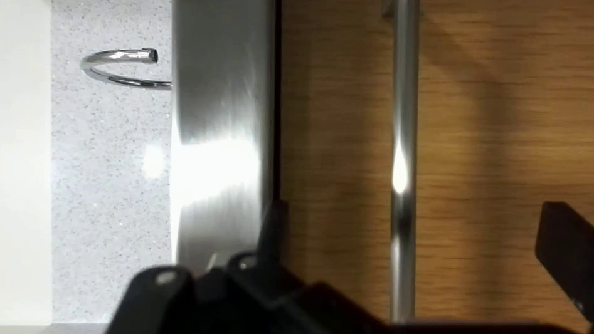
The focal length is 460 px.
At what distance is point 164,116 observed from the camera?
0.93m

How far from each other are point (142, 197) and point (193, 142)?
2.688 ft

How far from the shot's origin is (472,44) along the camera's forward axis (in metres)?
0.20

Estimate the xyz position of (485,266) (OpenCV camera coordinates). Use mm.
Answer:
(82, 44, 197)

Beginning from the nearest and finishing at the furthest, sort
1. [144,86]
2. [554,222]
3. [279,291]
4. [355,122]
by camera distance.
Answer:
[279,291]
[554,222]
[355,122]
[144,86]

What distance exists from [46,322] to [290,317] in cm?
104.9

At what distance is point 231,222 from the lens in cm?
17.1

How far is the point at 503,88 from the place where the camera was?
196mm

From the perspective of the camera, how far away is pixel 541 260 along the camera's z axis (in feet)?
0.50

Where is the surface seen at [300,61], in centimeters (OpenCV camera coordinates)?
(0.2, -4.5, 19.5)

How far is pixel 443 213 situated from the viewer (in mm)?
197

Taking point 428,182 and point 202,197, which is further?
point 428,182

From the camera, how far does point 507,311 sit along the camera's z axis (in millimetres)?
197

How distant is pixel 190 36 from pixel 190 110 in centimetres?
2.7

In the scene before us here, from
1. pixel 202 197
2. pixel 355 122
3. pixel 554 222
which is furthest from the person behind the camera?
pixel 355 122

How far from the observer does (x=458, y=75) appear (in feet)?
0.64

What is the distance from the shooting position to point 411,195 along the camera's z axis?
164mm

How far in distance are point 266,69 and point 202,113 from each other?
2.9cm

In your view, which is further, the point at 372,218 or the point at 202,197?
the point at 372,218

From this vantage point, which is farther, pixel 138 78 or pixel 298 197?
pixel 138 78

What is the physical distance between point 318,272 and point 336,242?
0.049 ft

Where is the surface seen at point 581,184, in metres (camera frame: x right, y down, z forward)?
(0.126, 0.008, 0.197)

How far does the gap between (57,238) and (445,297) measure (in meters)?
0.93
